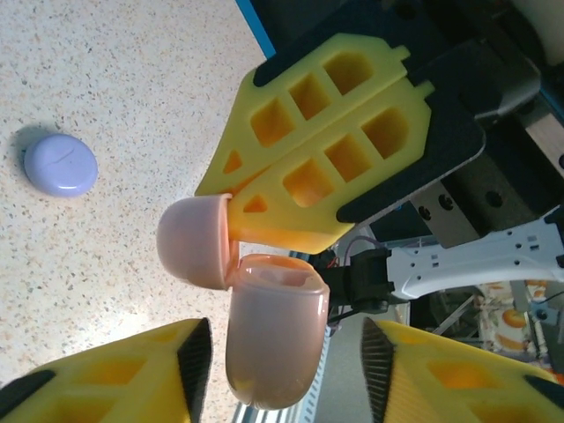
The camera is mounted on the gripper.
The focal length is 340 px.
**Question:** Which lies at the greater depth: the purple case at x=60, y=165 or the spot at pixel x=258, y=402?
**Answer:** the purple case at x=60, y=165

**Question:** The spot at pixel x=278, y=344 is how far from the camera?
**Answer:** approx. 67mm

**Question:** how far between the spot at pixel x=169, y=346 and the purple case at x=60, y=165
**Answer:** approx. 233mm

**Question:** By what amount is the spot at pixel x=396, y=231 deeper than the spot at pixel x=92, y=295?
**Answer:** approx. 556mm

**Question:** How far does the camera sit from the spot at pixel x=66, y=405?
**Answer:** approx. 59mm

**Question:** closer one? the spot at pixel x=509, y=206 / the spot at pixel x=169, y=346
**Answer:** the spot at pixel x=169, y=346

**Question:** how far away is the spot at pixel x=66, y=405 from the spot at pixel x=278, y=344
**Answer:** approx. 38mm

